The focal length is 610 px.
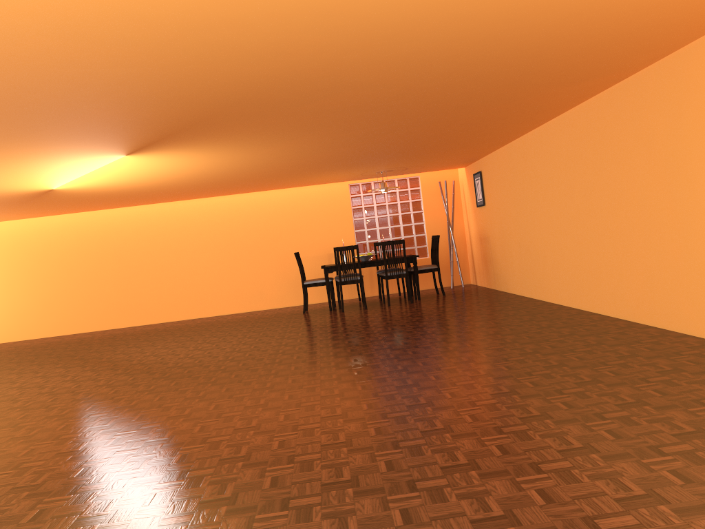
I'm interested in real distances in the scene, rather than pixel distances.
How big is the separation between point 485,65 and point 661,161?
140cm

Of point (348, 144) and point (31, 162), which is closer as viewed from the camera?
point (31, 162)

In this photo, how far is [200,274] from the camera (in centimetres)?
905

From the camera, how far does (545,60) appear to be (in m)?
3.46

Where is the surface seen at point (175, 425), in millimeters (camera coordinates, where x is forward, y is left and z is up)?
(3147, 910, -829)

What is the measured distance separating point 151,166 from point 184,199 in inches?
123

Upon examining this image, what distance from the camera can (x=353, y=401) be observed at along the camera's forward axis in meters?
3.18

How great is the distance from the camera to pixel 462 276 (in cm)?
927

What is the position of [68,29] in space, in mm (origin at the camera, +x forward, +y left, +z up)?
(2221, 1033, 853)

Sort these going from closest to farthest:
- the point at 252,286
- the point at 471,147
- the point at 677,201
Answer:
1. the point at 677,201
2. the point at 471,147
3. the point at 252,286

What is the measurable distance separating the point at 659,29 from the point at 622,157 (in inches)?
53.2

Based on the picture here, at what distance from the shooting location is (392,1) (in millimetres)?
2320

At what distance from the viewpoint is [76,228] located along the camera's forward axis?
894cm

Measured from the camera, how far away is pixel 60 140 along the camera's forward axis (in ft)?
13.0

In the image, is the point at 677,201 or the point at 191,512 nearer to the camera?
the point at 191,512

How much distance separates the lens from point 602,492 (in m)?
1.80

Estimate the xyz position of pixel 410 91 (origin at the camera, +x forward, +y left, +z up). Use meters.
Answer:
(3.79, -0.36, 1.07)

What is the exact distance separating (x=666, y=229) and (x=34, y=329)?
8.43 m

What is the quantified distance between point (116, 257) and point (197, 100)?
6.22m

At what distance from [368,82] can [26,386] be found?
3682 mm

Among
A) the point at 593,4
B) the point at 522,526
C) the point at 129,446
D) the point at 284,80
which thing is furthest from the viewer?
the point at 284,80

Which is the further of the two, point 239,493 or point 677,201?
point 677,201

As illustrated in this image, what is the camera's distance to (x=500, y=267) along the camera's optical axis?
7.64 m
